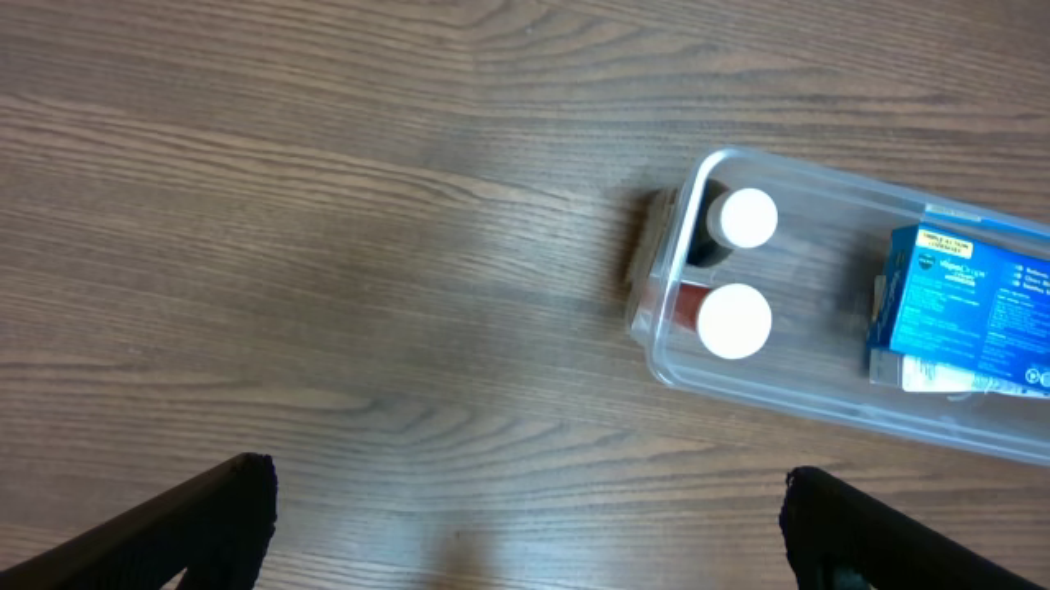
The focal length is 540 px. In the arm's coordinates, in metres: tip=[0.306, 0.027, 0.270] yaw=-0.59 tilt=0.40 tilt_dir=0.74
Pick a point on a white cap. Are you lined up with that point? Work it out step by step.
White cap: pixel (734, 318)
Spot straight below the gripper: (486, 315)
Gap right in the picture ~ 0.110 m
Gap up in the picture ~ 0.014 m
Picture right, in the arm's axes = (cos(yaw), sin(yaw)) = (cos(-0.59), sin(-0.59)) = (0.831, -0.556)
Picture up, in the arm's axes = (-sin(yaw), cos(yaw)) = (0.556, 0.831)
Move = gap right * picture right + gap up * picture up = 0.110 * (0.831, -0.556) + 0.014 * (0.556, 0.831) = (0.099, -0.050) m
Goal = tip + move = (0.306, 0.027) + (0.099, -0.050) = (0.405, -0.023) m
Length of the move = sqrt(0.099**2 + (-0.050)**2) = 0.111 m
Lined up (within 0.02 m)? 0.111 >= 0.02, so no
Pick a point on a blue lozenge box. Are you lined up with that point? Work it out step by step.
Blue lozenge box: pixel (963, 310)
Spot straight below the gripper: (486, 315)
Gap right in the picture ~ 0.297 m
Gap up in the picture ~ 0.011 m
Picture right, in the arm's axes = (cos(yaw), sin(yaw)) = (cos(-0.59), sin(-0.59)) = (0.831, -0.556)
Picture up, in the arm's axes = (-sin(yaw), cos(yaw)) = (0.556, 0.831)
Move = gap right * picture right + gap up * picture up = 0.297 * (0.831, -0.556) + 0.011 * (0.556, 0.831) = (0.253, -0.156) m
Goal = tip + move = (0.306, 0.027) + (0.253, -0.156) = (0.559, -0.129) m
Length of the move = sqrt(0.253**2 + (-0.156)**2) = 0.297 m
Lined up (within 0.02 m)? 0.297 >= 0.02, so no
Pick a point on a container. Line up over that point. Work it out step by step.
Container: pixel (814, 269)
Spot straight below the gripper: (486, 315)
Gap right in the picture ~ 0.241 m
Gap up in the picture ~ 0.035 m
Picture right, in the arm's axes = (cos(yaw), sin(yaw)) = (cos(-0.59), sin(-0.59)) = (0.831, -0.556)
Picture up, in the arm's axes = (-sin(yaw), cos(yaw)) = (0.556, 0.831)
Move = gap right * picture right + gap up * picture up = 0.241 * (0.831, -0.556) + 0.035 * (0.556, 0.831) = (0.220, -0.105) m
Goal = tip + move = (0.306, 0.027) + (0.220, -0.105) = (0.526, -0.078) m
Length of the move = sqrt(0.220**2 + (-0.105)**2) = 0.244 m
Already lined up (within 0.02 m)? 0.244 >= 0.02, so no
